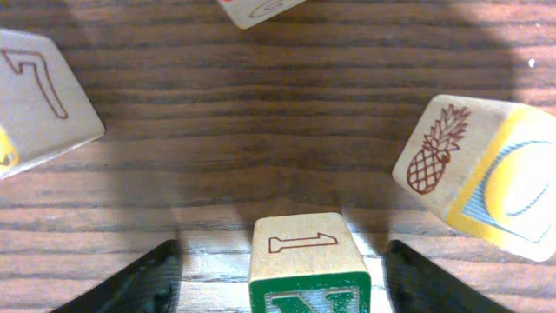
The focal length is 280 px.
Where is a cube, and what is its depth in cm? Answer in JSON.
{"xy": [475, 166], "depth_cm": 5.9}
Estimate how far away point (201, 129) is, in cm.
8.7
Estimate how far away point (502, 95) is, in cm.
8.5
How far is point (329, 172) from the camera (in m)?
0.09
